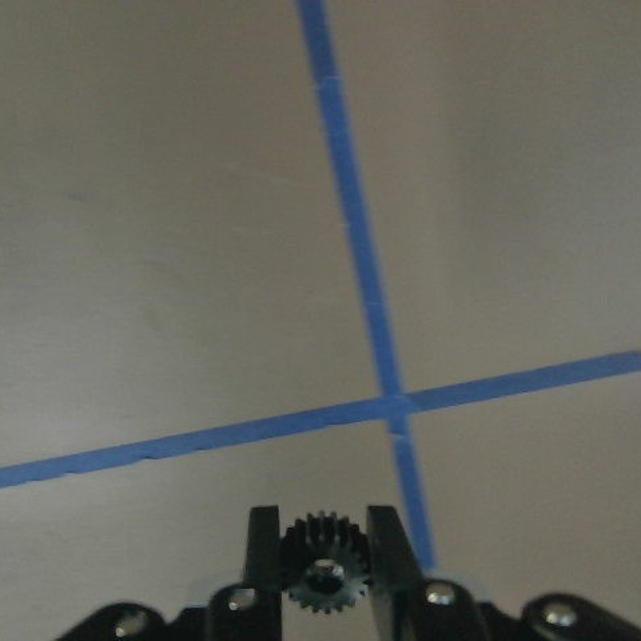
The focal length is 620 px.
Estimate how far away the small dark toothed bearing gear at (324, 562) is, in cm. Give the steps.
Actual size: about 2.2 cm
Opposite edges: (321, 512), (328, 612)
Size in the image = sqrt((328 - 321)^2 + (612 - 512)^2) = 100 px
Depth = focal length * actual size / size in the image = 620 * 2.2 / 100 = 13.6 cm
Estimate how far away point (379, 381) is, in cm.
27.2
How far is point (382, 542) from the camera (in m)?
0.131
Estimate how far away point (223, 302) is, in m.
0.264
